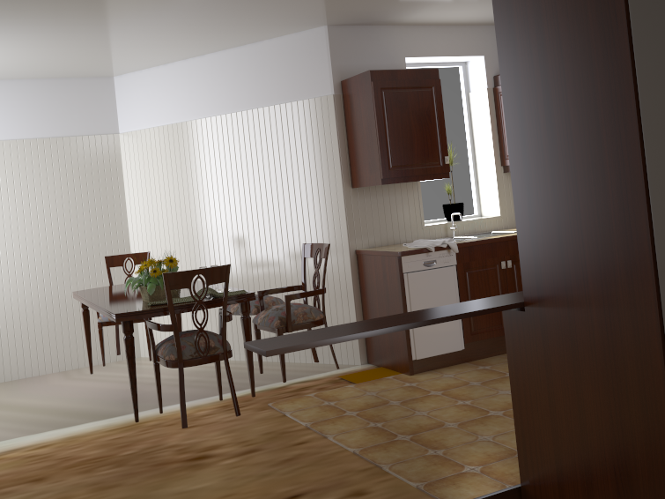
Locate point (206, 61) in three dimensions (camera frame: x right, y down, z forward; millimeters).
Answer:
(-1008, -1503, 6117)

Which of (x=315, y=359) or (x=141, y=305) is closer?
(x=141, y=305)

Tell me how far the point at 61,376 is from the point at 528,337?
4716mm

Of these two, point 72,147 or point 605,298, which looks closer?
point 605,298

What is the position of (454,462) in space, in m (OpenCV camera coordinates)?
(0.54, 0.93, 3.53)

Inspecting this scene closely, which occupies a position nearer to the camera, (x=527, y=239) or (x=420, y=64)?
(x=527, y=239)

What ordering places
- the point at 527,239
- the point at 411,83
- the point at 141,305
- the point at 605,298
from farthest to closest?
1. the point at 411,83
2. the point at 141,305
3. the point at 527,239
4. the point at 605,298

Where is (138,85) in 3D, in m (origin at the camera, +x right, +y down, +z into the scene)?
(-1.65, -1.39, 6.53)

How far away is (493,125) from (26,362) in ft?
13.9

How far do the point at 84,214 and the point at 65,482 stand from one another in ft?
10.6

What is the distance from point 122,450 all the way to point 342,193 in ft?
7.60

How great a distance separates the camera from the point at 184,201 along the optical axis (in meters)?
6.38

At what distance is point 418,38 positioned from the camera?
19.1ft

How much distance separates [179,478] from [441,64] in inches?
154

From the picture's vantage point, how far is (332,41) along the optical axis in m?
5.52

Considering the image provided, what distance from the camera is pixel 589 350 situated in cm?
244

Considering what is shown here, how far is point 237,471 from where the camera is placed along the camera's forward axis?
3.73 meters

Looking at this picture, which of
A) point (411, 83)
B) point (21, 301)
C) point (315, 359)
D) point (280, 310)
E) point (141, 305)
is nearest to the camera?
point (141, 305)

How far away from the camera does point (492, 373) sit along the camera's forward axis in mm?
5017

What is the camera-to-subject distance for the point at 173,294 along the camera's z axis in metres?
4.22

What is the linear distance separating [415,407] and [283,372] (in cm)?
76

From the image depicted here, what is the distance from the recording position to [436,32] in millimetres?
5906

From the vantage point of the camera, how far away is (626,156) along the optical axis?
2194 millimetres
